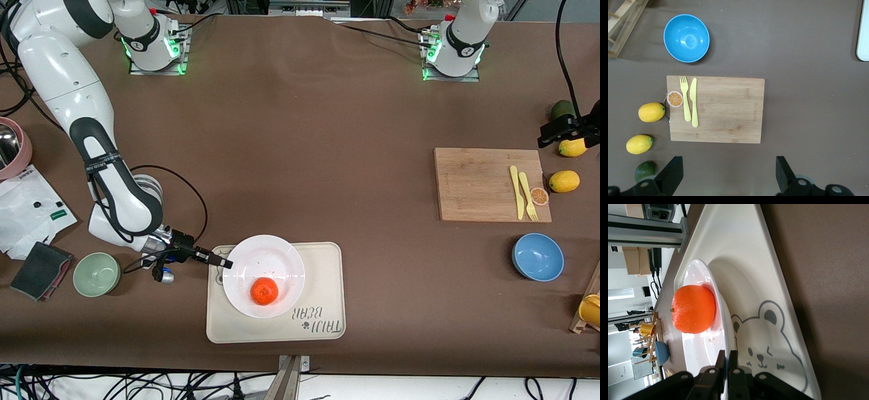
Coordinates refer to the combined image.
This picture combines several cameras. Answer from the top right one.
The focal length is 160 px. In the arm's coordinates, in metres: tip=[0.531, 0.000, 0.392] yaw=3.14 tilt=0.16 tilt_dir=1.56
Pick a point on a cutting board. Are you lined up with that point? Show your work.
Cutting board: at (726, 110)
Spot straight below the gripper: (736, 89)
Error right in the picture ≈ -0.038 m
Error up in the picture ≈ -0.071 m
Picture right, in the arm's axes = (cos(yaw), sin(yaw)) = (cos(3.14), sin(3.14)) = (-1.000, 0.002)
Picture up, in the arm's axes = (-sin(yaw), cos(yaw)) = (-0.002, -1.000)
Move = error right × picture right + error up × picture up = -0.038 × (-1.000, 0.002) + (-0.071) × (-0.002, -1.000) = (0.038, 0.071) m
New position = tip + move = (0.531, 0.000) + (0.038, 0.071) = (0.569, 0.071) m
Distance to move = √(0.038² + 0.071²) = 0.081 m
Lined up (within 0.02 m)? 0.081 ≥ 0.02, so no
